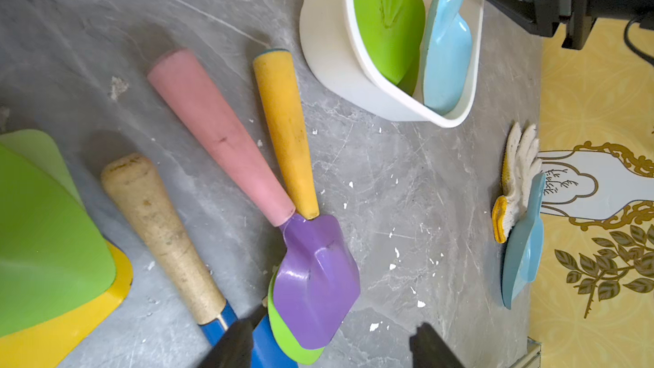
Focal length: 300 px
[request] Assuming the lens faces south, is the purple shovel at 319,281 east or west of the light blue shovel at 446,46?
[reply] East.
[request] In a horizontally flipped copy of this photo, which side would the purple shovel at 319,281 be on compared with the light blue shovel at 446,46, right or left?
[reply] Right.
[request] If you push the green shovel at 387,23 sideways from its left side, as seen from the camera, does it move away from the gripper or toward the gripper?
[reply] Away from the gripper.
